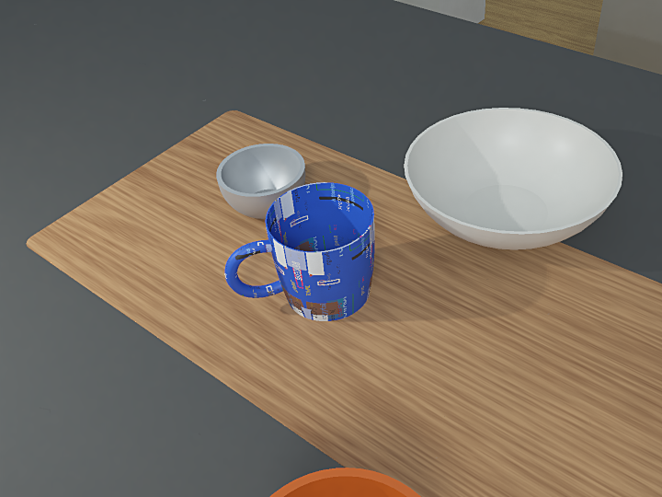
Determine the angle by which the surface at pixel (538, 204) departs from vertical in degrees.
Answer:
90
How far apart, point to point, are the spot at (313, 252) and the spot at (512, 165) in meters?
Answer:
0.270
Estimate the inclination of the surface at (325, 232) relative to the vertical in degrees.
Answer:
6
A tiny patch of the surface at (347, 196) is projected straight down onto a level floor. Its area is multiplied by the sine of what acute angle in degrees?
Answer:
1
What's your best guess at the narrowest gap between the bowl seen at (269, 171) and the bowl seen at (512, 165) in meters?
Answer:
0.094
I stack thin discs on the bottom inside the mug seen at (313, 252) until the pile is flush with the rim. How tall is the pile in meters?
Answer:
0.076
